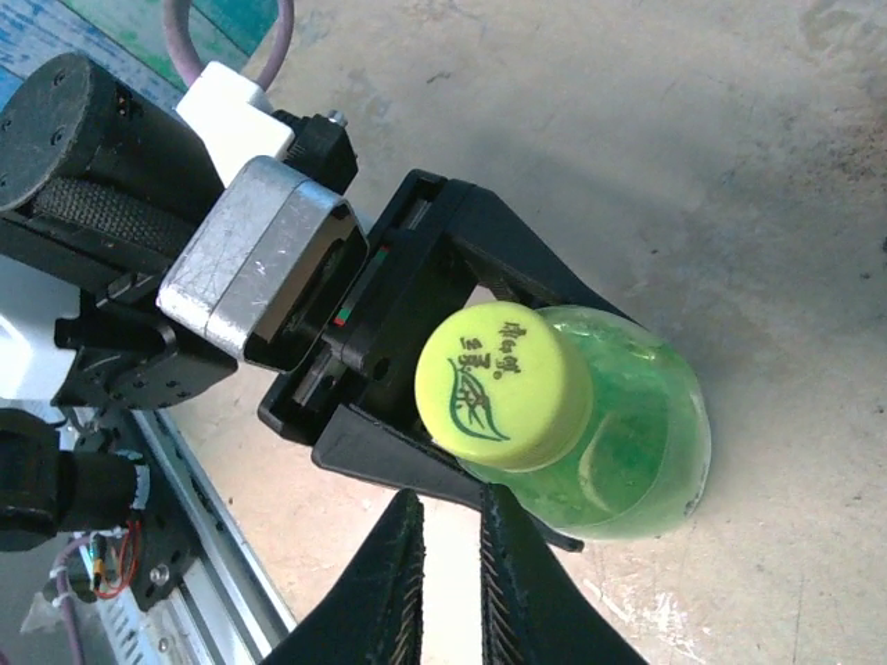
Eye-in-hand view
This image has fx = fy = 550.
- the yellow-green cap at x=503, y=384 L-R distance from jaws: right: 1.0 cm
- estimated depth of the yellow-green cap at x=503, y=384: 10.4 cm
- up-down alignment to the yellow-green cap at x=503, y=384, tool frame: up: 1.5 cm
